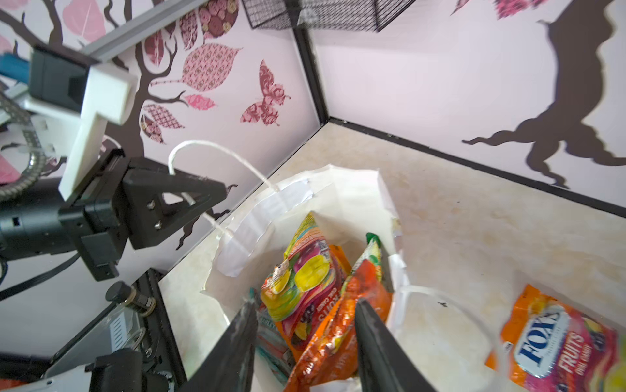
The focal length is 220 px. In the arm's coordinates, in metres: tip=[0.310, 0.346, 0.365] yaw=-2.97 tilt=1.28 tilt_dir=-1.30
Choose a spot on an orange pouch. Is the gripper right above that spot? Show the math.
Orange pouch: pixel (566, 353)
Where the gripper would land: (353, 369)
Gap right in the image ≈ 0.238 m
Gap up in the image ≈ 0.033 m
Image right, in the arm's axes = (cos(yaw), sin(yaw)) = (cos(-2.97), sin(-2.97)) = (-0.985, -0.171)
Image up, in the arm's axes = (-sin(yaw), cos(yaw)) = (0.171, -0.985)
Move = gap right × image right + gap up × image up = 0.238 × (-0.985, -0.171) + 0.033 × (0.171, -0.985) = (-0.229, -0.073) m
Goal = tip + move = (0.310, 0.346) + (-0.229, -0.073) = (0.081, 0.273) m
Distance to move = √((-0.229)² + (-0.073)²) = 0.240 m
Lined up (within 0.02 m)? 0.240 ≥ 0.02, so no
